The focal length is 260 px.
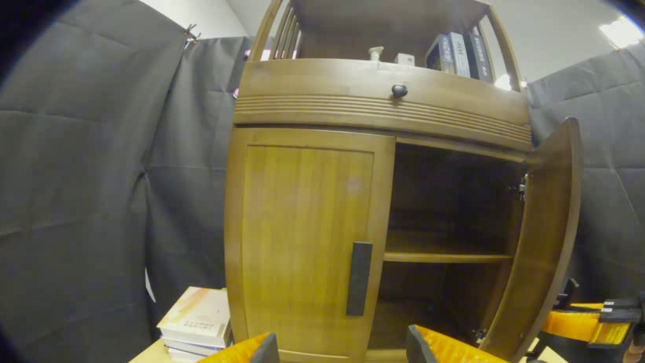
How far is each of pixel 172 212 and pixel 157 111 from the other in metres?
0.529

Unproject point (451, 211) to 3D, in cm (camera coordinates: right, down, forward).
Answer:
(42.3, 10.2, 73.6)

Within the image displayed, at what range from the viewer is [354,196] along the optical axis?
0.409m

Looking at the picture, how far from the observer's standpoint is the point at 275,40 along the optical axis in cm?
55.5

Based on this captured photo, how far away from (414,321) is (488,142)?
0.583 m

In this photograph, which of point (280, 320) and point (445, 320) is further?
point (445, 320)

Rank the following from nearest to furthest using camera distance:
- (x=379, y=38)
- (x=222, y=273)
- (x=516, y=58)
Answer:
(x=516, y=58) → (x=379, y=38) → (x=222, y=273)

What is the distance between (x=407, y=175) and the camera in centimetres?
75.1

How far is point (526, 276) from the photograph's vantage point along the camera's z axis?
0.321 meters

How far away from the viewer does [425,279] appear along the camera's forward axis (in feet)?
2.488

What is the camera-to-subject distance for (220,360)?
3.62 inches

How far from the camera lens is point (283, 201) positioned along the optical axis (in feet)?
1.373

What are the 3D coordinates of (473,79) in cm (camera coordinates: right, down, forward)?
(29.5, -24.4, 39.8)

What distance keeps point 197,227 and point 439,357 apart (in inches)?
41.92

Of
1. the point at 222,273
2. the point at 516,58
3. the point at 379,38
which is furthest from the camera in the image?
the point at 222,273

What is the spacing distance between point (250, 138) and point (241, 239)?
0.671ft

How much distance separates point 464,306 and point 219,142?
1.147m

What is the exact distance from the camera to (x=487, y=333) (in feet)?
1.220

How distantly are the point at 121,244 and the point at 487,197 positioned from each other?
1.250 metres

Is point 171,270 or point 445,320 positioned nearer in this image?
point 445,320

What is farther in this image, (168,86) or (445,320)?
(168,86)

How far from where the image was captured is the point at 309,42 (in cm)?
83.0

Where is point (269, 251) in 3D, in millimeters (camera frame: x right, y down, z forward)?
(-96, 138, 419)
